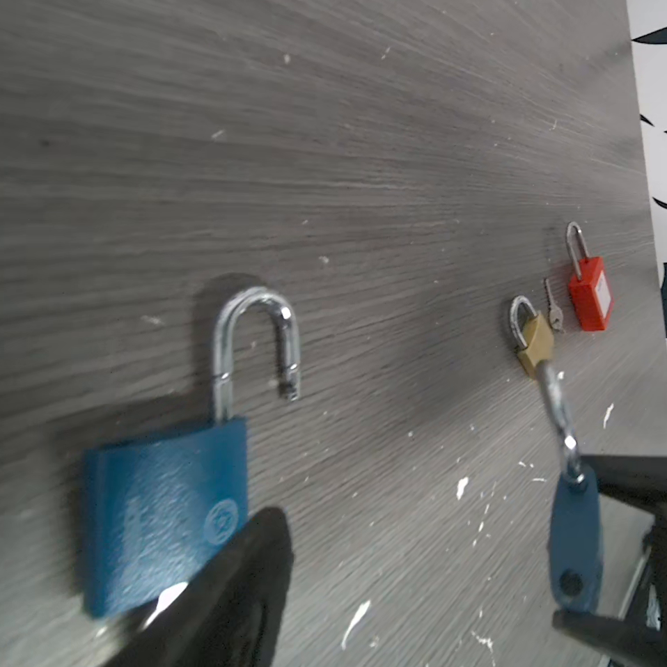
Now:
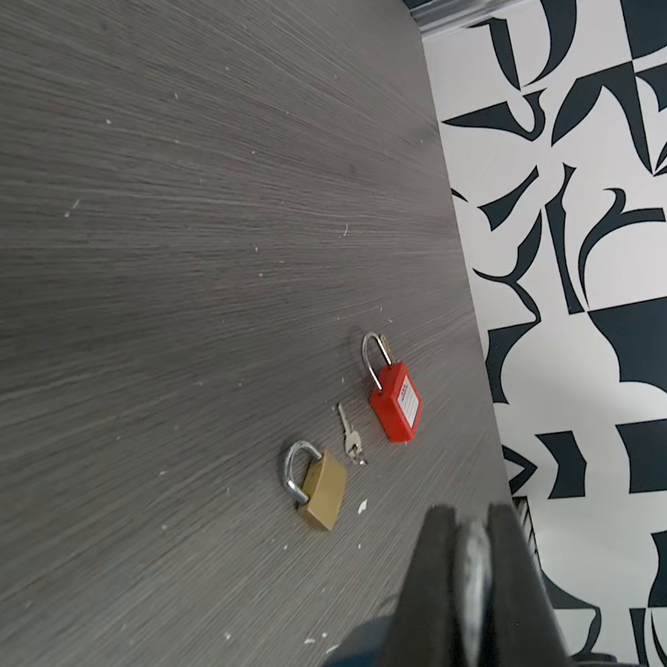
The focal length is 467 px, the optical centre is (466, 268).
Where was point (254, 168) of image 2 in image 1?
[492, 48]
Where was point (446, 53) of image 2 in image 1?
out of view
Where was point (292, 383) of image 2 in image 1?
[514, 247]
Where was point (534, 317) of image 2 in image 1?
out of view
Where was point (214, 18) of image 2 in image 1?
out of view
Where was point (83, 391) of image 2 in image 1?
[392, 198]
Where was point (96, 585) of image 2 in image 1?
[401, 345]
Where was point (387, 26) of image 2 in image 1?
out of view
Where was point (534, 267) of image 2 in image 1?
out of view
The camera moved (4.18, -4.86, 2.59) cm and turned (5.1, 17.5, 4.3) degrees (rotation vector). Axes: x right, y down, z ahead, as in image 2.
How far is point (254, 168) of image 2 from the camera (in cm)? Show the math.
Same point in image 1: (492, 48)
Lens distortion: small, but non-square pixels can throw off triangulation
Depth by eye ≈ 28.5 cm
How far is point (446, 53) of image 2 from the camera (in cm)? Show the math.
Same point in image 1: out of view, so can't triangulate
Depth by eye ≈ 75.9 cm
